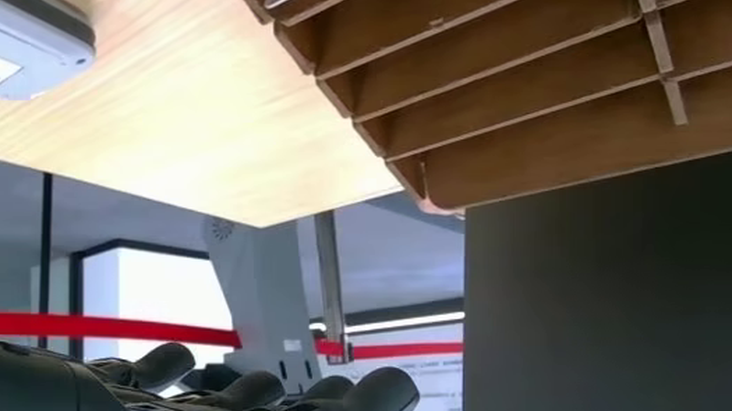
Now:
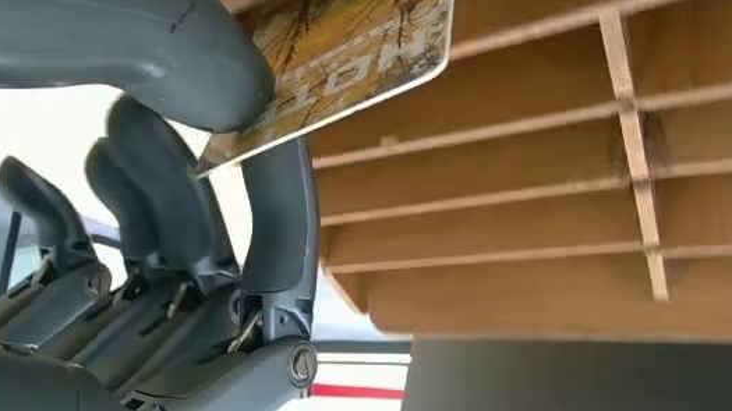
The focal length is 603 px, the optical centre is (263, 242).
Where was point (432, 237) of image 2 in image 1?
[478, 110]
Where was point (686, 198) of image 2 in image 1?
[691, 29]
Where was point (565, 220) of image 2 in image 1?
[590, 70]
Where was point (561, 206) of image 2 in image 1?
[585, 59]
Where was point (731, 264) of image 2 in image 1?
out of view
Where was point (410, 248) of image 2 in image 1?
[459, 124]
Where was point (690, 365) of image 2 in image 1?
[716, 196]
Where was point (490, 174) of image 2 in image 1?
[523, 38]
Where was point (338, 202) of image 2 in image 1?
[394, 91]
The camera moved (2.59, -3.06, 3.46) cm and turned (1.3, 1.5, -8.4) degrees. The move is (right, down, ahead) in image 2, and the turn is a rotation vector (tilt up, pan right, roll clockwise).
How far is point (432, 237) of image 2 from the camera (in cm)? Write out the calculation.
Same point in image 1: (478, 110)
Lens distortion: small
Corrected for the turn = (478, 110) rotated by (-1.3, -1.5, 8.4) degrees = (475, 157)
Parallax in y = 157 - 237 = -80 px
Pixels from centre = 157 - 242 = -85 px
Depth = (focal length × move down - pixels from centre × move ahead) / parallax = (603 × (-3.06) - (-85) × 3.46) / (-80) = (-1845.18 - (-294.1)) / (-80) = -1551.08 / (-80) = 19.4 cm
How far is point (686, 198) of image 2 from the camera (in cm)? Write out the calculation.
Same point in image 1: (691, 29)
Lens distortion: small
Corrected for the turn = (691, 29) rotated by (-1.3, -1.5, 8.4) degrees = (690, 110)
Parallax in y = 110 - 198 = -88 px
Pixels from centre = 110 - 242 = -132 px
Depth = (focal length × move down - pixels from centre × move ahead) / parallax = (603 × (-3.06) - (-132) × 3.46) / (-88) = (-1845.18 - (-456.72)) / (-88) = -1388.46 / (-88) = 15.8 cm
